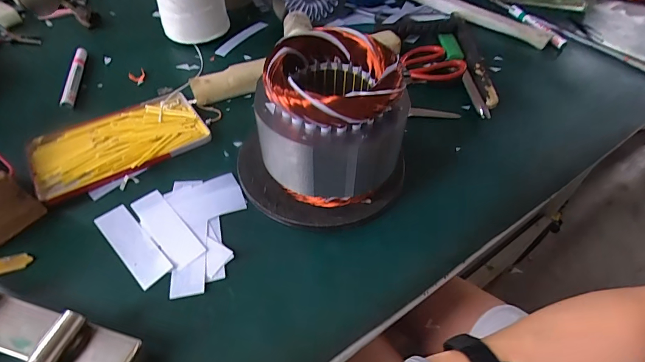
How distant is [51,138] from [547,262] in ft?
4.299

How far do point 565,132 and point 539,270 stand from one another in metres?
0.816

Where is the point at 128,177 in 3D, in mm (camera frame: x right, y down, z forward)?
(-226, -5, 428)

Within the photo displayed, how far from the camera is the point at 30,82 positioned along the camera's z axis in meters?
0.534

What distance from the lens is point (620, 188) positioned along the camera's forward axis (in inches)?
53.16

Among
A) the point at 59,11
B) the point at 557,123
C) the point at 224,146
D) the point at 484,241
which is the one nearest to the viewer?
the point at 484,241

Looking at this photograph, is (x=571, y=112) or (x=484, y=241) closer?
(x=484, y=241)

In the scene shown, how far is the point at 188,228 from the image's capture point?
1.272 ft

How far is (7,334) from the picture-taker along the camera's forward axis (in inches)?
11.53

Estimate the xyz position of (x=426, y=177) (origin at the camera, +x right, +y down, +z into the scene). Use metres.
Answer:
(0.126, -0.004, 0.445)

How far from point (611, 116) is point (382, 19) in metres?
0.391

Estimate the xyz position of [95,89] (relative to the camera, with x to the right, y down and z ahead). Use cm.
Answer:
(-33.7, -13.6, 54.7)

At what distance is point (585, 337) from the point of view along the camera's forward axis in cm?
29.6

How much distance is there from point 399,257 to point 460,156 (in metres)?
0.175

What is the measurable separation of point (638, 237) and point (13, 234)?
1.659 metres

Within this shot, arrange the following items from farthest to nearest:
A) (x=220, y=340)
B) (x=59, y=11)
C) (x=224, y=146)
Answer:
(x=59, y=11), (x=224, y=146), (x=220, y=340)

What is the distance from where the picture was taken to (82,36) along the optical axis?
63.1 centimetres

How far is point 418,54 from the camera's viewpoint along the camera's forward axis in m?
0.618

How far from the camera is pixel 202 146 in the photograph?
1.537ft

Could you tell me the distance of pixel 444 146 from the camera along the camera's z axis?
18.79 inches

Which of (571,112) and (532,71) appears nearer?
(571,112)

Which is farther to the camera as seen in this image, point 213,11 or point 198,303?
point 213,11

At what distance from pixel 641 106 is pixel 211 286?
0.650 m
